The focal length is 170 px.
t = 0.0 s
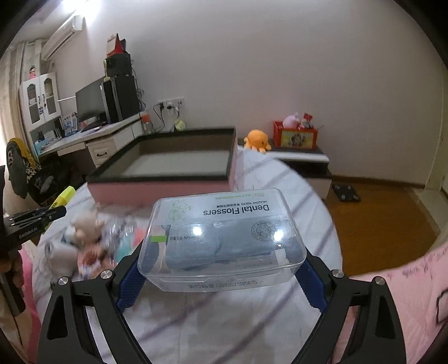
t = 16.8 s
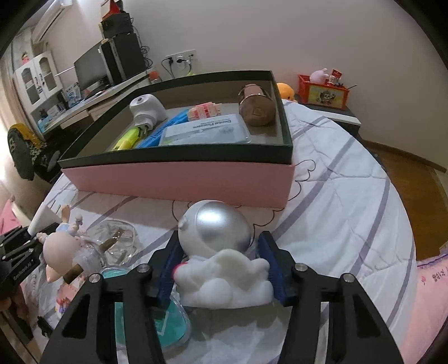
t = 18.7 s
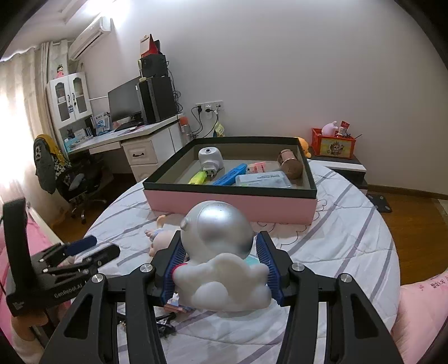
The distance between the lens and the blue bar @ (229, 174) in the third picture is 345 millimetres.
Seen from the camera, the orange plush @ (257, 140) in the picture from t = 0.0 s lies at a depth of 1127 millimetres.
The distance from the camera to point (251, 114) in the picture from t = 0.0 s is 1296 millimetres.
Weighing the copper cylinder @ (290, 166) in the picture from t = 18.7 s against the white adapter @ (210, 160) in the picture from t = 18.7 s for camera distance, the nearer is the copper cylinder.
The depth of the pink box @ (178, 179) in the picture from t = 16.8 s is 130 millimetres.
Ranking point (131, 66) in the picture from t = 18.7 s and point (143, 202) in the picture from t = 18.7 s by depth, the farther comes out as point (131, 66) in the picture from t = 18.7 s.
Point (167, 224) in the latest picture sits 273 millimetres from the camera.
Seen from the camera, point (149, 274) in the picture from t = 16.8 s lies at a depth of 70 millimetres.
